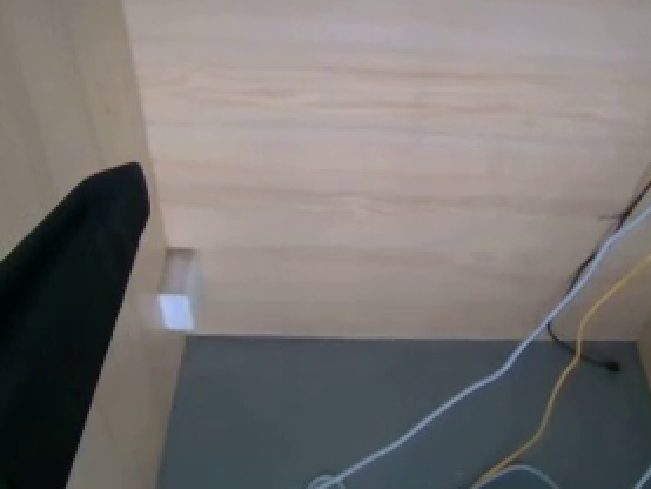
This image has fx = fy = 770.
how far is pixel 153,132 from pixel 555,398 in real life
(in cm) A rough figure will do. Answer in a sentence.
The distance from pixel 555,398 to pixel 153,132 is 70 centimetres.
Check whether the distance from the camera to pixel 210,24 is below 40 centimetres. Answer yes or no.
no
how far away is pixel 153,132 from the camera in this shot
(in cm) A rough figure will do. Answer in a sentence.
From the lens, pixel 153,132 is about 91 centimetres away.
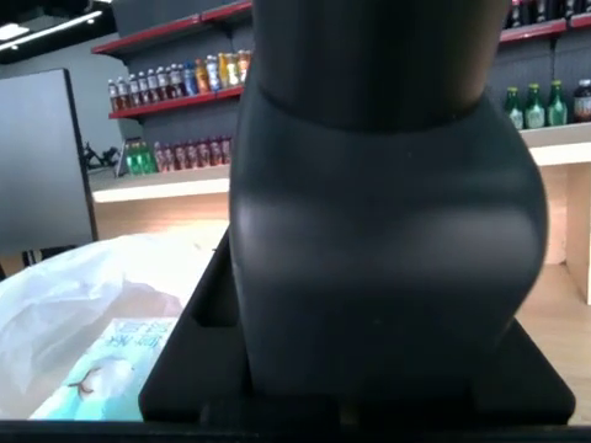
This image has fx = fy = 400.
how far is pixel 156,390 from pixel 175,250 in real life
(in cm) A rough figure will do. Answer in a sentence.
The distance from pixel 175,250 to pixel 156,390 is 38 centimetres.
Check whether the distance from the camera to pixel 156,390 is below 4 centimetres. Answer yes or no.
no
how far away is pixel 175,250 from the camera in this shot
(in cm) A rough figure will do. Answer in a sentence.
From the lens, pixel 175,250 is about 44 centimetres away.
